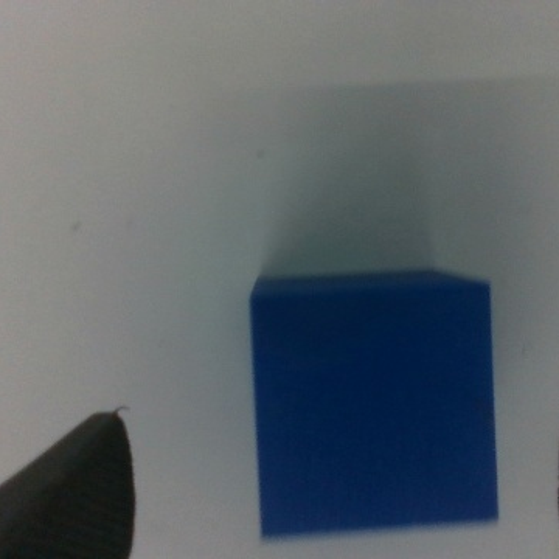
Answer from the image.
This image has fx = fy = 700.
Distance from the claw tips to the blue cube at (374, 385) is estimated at 3.0 cm.
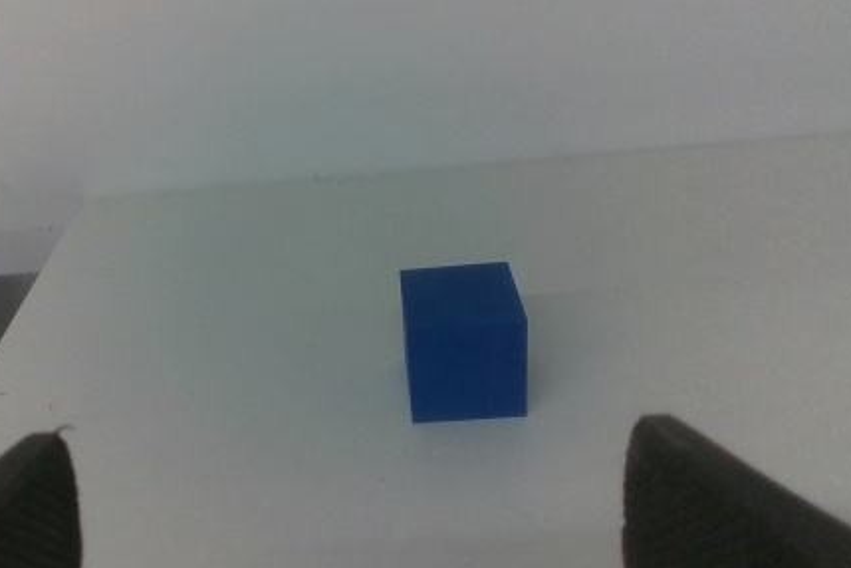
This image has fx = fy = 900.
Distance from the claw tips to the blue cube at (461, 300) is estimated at 26.9 cm.
